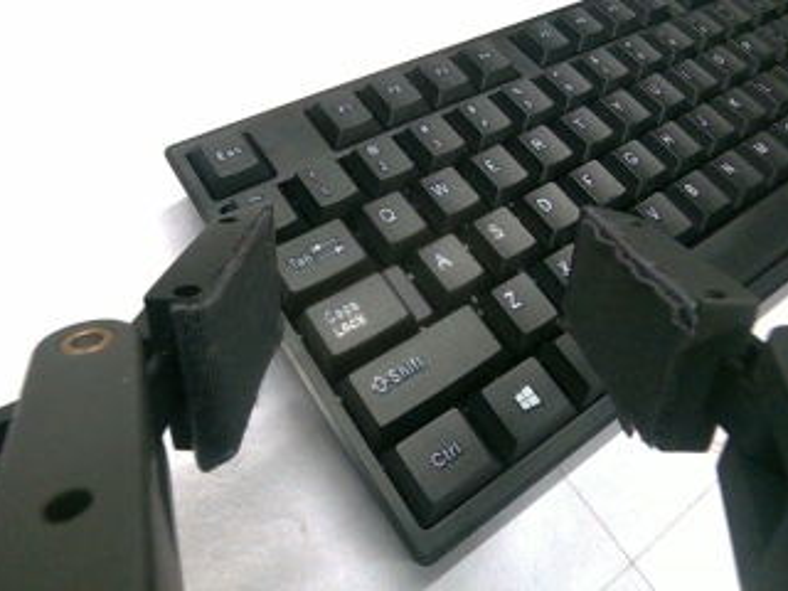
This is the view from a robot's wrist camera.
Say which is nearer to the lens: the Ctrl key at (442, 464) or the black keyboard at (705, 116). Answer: the Ctrl key
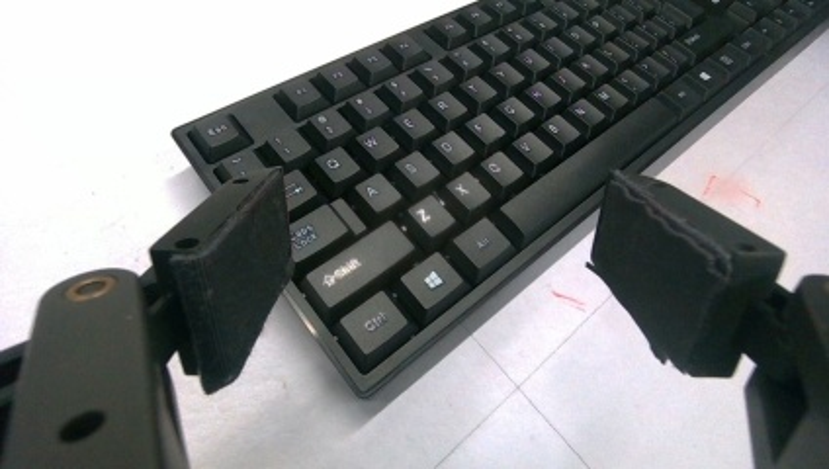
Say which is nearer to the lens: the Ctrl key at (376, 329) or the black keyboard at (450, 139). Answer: the Ctrl key
